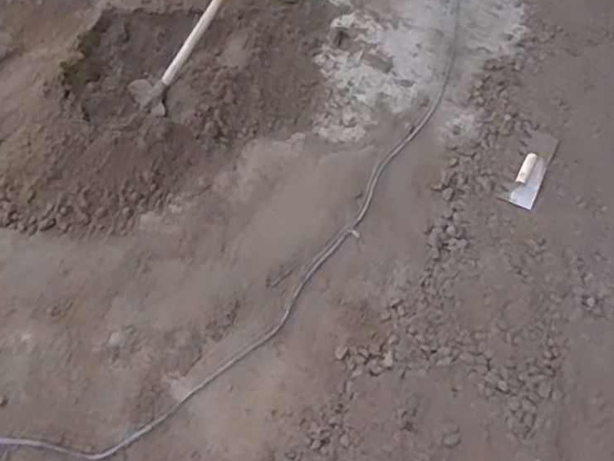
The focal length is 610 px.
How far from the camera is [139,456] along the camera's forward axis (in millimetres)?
1459

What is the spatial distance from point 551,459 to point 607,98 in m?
1.157

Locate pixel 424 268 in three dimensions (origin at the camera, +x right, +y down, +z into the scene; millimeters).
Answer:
(326, 105, 1689)

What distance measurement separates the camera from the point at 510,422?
1.450 metres

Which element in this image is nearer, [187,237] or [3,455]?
[3,455]

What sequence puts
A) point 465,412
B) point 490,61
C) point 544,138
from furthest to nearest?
point 490,61, point 544,138, point 465,412

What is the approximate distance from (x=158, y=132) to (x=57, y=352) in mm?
703

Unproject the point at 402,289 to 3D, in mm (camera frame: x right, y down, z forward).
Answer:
(261, 162, 1659)

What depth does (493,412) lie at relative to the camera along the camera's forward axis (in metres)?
1.461

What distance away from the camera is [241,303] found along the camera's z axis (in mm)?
1661

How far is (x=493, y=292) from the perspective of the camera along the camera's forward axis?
5.330 ft

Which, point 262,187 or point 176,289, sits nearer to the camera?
point 176,289

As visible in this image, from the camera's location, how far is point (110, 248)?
1752 millimetres

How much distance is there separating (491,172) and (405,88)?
1.417ft

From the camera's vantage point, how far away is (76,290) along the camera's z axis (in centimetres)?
167.3

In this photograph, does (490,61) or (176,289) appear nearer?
(176,289)

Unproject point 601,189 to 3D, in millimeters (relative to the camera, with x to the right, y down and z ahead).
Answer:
(865, -121, 1776)

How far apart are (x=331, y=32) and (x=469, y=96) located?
0.536 metres

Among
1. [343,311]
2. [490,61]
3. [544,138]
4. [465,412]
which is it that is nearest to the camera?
[465,412]

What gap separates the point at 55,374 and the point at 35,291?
0.267m

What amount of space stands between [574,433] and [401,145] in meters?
0.949

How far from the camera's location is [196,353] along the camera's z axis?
5.209ft

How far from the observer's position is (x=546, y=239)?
169.3 cm
